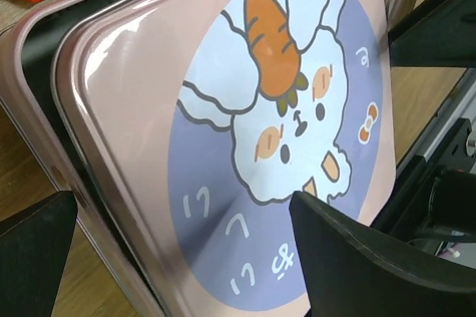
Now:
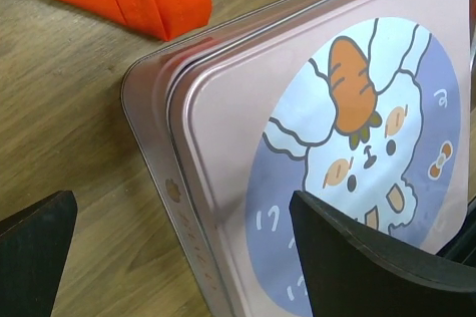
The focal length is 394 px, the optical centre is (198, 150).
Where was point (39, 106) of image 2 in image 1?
out of view
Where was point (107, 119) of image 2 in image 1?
out of view
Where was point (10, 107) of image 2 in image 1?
out of view
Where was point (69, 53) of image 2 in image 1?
out of view
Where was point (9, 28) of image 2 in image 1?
out of view
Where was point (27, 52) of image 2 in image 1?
out of view
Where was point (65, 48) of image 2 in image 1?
out of view
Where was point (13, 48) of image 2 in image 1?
out of view
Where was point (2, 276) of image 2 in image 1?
on the gripper
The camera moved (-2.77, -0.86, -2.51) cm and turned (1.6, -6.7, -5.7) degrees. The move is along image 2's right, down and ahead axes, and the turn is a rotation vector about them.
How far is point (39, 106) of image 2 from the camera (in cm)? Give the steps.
Same point in image 1: out of view, so can't triangulate
Depth by eye ≈ 18.3 cm
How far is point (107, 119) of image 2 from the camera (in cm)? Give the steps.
Same point in image 1: out of view, so can't triangulate
Depth by eye ≈ 19.9 cm
